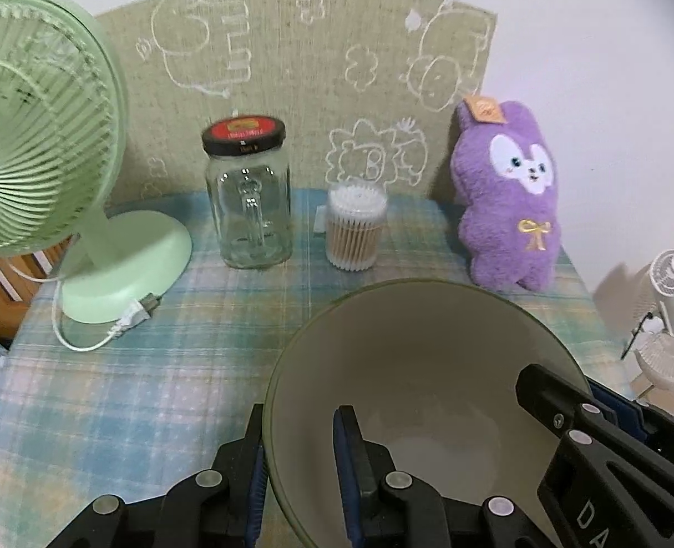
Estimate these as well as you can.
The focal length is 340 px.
Q1. Is pixel column 249, row 201 more remote from the camera than pixel column 513, row 409? (Y/N)
A1. Y

Q2. Pixel column 497, row 208 is how far from pixel column 448, row 403?
A2. 24.0 centimetres

Q3. Please give distance of pixel column 560, row 186 from pixel column 80, row 435.
A3. 65.2 centimetres

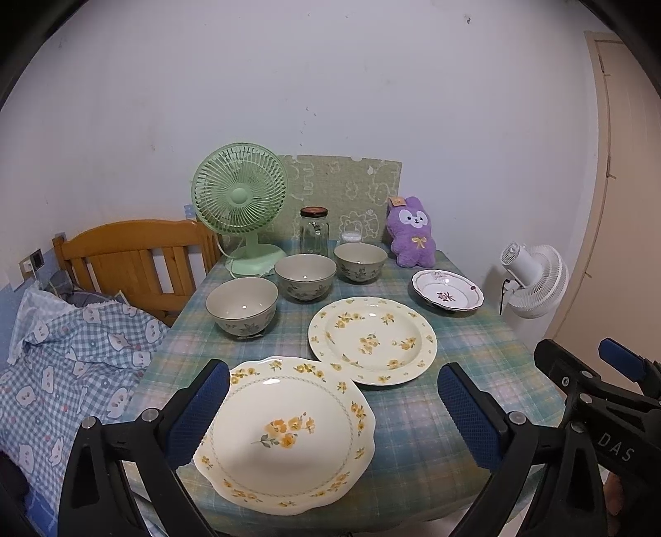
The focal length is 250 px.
Q4. Is pixel column 464, row 341 more remote from the camera than pixel column 457, row 401? (Y/N)
A4. Y

Q5. Pixel column 457, row 401 is how far from pixel column 433, row 407?
A5. 26.4 centimetres

Q6. Please give distance of pixel column 393, row 128 from pixel column 226, row 286.
A6. 62.4 centimetres

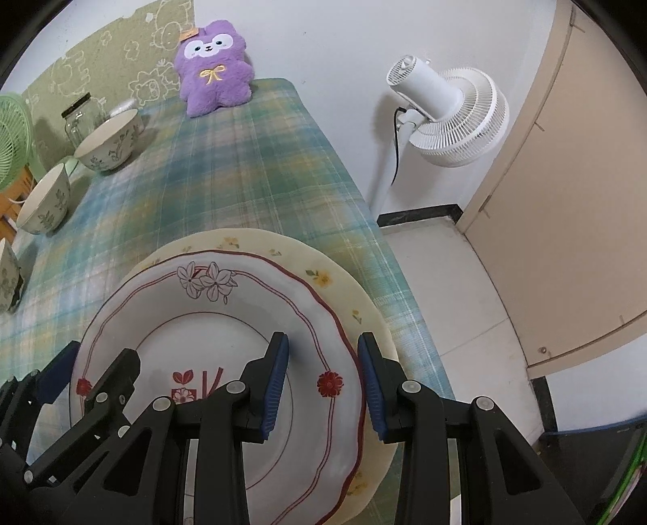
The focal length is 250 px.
Q7. Is pixel column 341, row 334 more remote from the camera than pixel column 165, row 159? (Y/N)
A7. N

Q8. Pixel column 165, row 159 is how far from pixel column 288, row 252?
A8. 27.4 centimetres

Q9. Please give distance of pixel column 248, row 273 from pixel column 185, row 138.
A9. 30.6 centimetres

